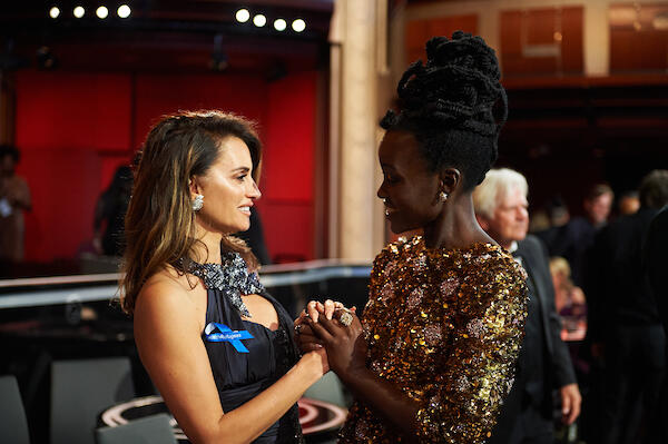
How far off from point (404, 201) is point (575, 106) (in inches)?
349

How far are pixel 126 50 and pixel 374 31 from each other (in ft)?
9.59

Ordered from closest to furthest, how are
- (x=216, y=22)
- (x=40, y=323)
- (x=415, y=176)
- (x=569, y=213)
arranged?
1. (x=415, y=176)
2. (x=40, y=323)
3. (x=216, y=22)
4. (x=569, y=213)

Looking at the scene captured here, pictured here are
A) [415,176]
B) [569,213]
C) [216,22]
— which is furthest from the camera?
[569,213]

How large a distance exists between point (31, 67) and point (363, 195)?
14.7 feet

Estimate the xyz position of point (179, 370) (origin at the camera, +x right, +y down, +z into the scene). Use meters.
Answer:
(-0.29, 0.28, 1.51)

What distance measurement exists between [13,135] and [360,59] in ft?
14.9

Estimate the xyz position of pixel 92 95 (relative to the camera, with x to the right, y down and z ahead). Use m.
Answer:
(-3.00, -1.58, 9.91)

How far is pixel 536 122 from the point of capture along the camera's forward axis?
10.2m

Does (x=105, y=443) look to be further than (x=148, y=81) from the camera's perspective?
No

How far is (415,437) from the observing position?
1.38 m

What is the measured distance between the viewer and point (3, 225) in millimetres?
8023

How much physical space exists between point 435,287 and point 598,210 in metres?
6.28

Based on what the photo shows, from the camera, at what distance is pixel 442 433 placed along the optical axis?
1.31 metres

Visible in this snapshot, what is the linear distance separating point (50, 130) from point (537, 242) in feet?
26.3

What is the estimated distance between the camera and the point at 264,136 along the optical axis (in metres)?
9.41

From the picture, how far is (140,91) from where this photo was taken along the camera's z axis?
32.5 feet

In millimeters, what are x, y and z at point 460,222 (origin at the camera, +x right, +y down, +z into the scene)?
(231, 0, 1451)

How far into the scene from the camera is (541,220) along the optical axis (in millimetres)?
8375

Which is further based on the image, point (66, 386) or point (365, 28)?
point (365, 28)

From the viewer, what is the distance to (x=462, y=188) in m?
1.45

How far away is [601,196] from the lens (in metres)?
7.36

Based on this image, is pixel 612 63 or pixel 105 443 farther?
pixel 612 63
